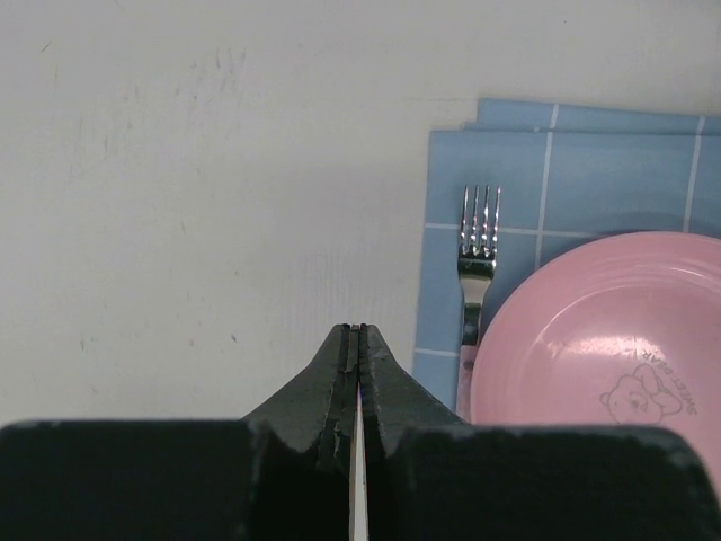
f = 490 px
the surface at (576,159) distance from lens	30.1 centimetres
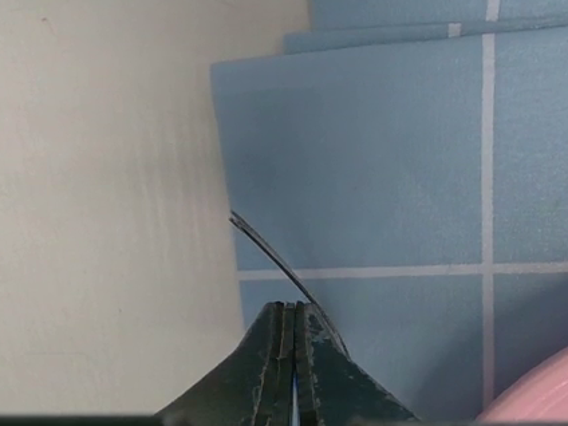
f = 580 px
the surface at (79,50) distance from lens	17.7 centimetres
